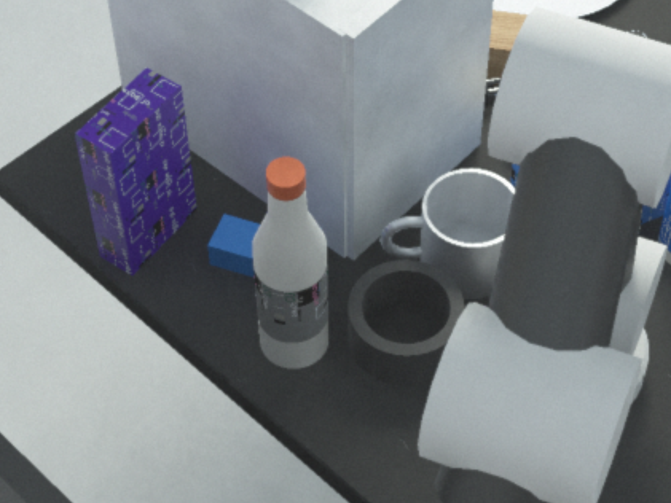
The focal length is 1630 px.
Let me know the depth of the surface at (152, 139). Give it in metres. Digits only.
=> 1.38
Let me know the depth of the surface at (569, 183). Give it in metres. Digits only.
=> 0.98
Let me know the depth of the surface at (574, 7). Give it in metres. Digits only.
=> 1.65
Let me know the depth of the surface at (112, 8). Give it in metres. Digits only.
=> 1.48
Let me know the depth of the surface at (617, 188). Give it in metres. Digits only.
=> 0.98
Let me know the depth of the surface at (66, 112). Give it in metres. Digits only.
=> 2.82
